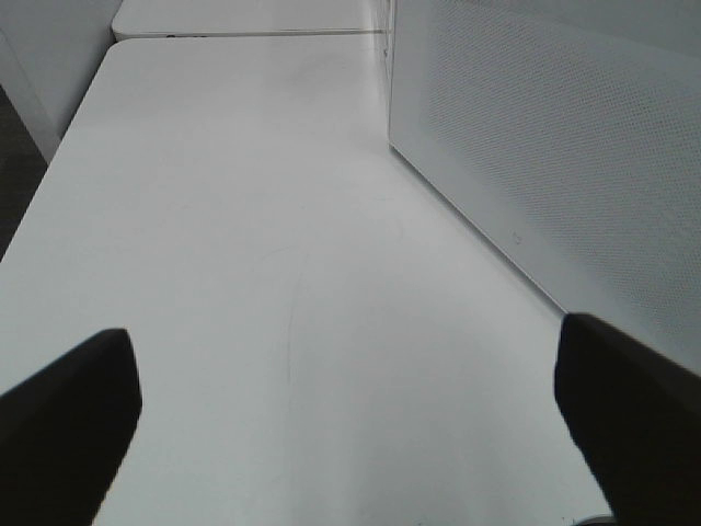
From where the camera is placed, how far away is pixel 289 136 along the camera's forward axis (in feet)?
1.858

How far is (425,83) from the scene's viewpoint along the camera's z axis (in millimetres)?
439

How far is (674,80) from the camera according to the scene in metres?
0.258

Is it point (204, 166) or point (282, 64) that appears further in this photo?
point (282, 64)

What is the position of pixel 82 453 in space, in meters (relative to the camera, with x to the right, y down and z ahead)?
(-0.048, 0.039, 0.099)

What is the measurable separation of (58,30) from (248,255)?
0.349 m

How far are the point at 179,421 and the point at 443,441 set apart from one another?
178 millimetres

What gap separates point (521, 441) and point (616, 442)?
27.9cm

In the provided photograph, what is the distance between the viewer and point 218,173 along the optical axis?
53.1 cm

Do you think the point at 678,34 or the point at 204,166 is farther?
the point at 204,166

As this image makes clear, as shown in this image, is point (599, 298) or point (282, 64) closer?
point (599, 298)

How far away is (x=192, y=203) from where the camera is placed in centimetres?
50.5

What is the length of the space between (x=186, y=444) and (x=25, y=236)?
0.257 m

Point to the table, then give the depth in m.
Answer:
(275, 219), 0.489 m

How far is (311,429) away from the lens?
1.191 feet

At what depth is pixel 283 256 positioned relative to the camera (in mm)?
461

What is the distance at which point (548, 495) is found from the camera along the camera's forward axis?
1.094ft

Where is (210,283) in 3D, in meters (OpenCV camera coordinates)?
(-0.113, 0.036, 0.444)
